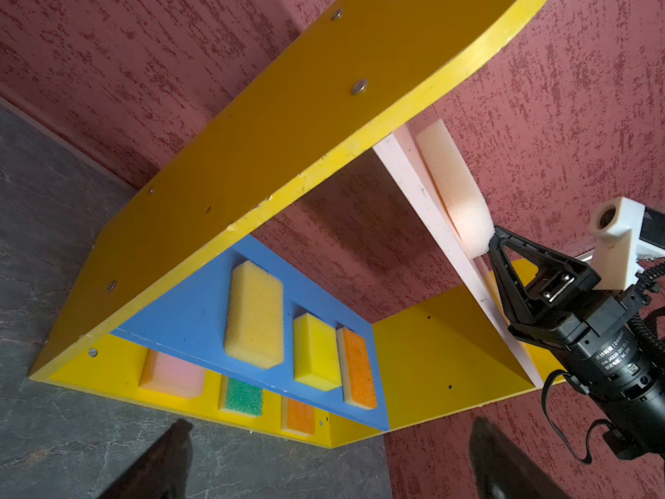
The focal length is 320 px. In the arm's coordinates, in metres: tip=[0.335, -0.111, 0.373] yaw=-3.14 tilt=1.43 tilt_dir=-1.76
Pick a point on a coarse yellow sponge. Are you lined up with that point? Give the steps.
Coarse yellow sponge: at (316, 365)
Going straight down, the gripper lands: below the image
Offset right in the image ≈ 0.221 m
Offset up in the image ≈ 0.201 m
Image right, in the arm's axes = (cos(yaw), sin(yaw)) = (cos(-3.14), sin(-3.14)) = (-1.000, -0.002)
Image up, in the arm's axes = (-sin(yaw), cos(yaw)) = (0.002, -1.000)
Move = offset right * image right + offset up * image up = 0.221 * (-1.000, -0.002) + 0.201 * (0.002, -1.000) = (-0.221, -0.201) m
Target = tip + move = (0.335, -0.111) + (-0.221, -0.201) = (0.114, -0.312) m
Length of the move = sqrt((-0.221)^2 + (-0.201)^2) = 0.299 m
Lined up (within 0.02 m)? 0.299 >= 0.02, so no
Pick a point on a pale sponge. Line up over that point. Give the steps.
Pale sponge: at (255, 293)
Going straight down, the gripper lands: below the image
Offset right in the image ≈ 0.104 m
Offset up in the image ≈ 0.238 m
Image right, in the arm's axes = (cos(yaw), sin(yaw)) = (cos(-3.14), sin(-3.14)) = (-1.000, -0.002)
Image up, in the arm's axes = (-sin(yaw), cos(yaw)) = (0.002, -1.000)
Move = offset right * image right + offset up * image up = 0.104 * (-1.000, -0.002) + 0.238 * (0.002, -1.000) = (-0.104, -0.238) m
Target = tip + move = (0.335, -0.111) + (-0.104, -0.238) = (0.231, -0.349) m
Length of the move = sqrt((-0.104)^2 + (-0.238)^2) = 0.260 m
Already lined up (within 0.02 m)? 0.260 >= 0.02, so no
